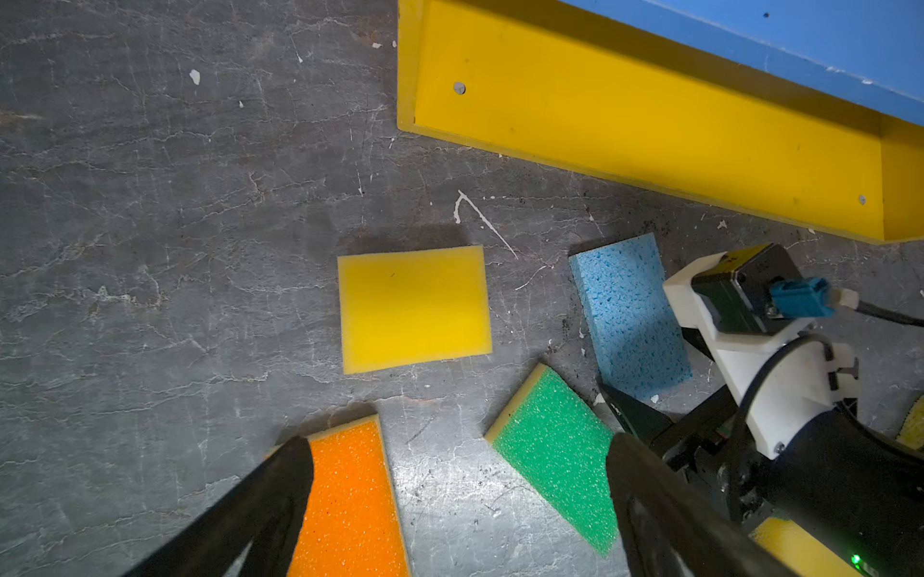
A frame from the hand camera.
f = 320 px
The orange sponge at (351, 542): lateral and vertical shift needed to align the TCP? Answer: left: 2.7 in / down: 5.7 in
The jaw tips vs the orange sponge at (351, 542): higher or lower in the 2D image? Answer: higher
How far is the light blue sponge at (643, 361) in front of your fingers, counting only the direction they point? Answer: 5.5 in
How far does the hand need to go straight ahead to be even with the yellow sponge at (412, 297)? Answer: 4.9 in
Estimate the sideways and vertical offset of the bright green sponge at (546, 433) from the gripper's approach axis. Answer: right: 2.5 in / down: 4.5 in
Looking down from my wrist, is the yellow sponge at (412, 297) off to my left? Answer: yes
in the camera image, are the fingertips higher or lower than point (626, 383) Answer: lower
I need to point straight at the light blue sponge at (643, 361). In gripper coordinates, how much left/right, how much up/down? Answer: right: 5.9 in / down: 3.4 in
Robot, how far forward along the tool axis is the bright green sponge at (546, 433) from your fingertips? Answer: 3.9 in
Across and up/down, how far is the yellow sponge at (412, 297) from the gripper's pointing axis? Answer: left: 1.2 in / down: 0.8 in
